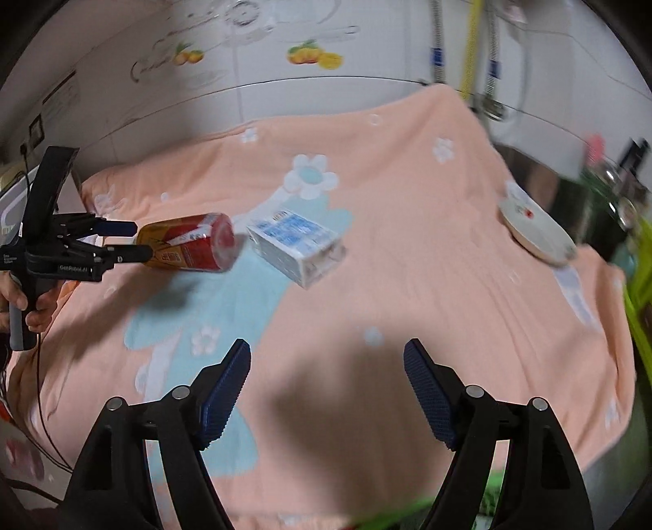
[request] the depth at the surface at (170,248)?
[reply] ~0.27 metres
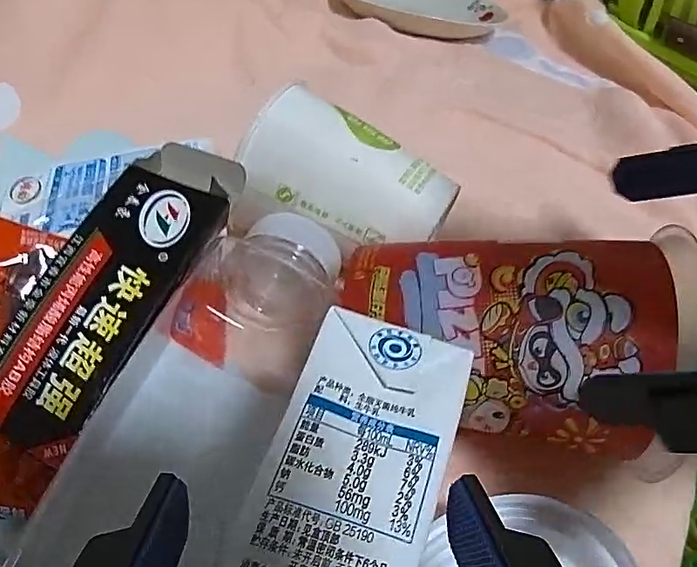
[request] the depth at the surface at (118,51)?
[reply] ~0.36 metres
